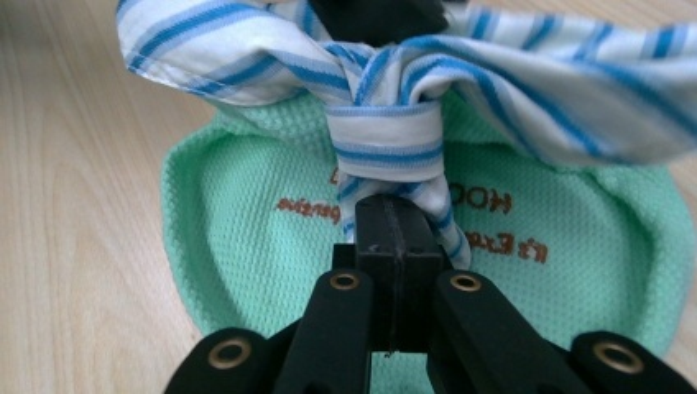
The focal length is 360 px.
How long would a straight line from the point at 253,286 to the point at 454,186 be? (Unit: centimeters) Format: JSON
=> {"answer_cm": 8.3}
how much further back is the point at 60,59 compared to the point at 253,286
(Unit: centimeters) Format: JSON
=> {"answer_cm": 7.0}
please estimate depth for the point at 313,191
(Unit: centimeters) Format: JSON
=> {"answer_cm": 14.0}
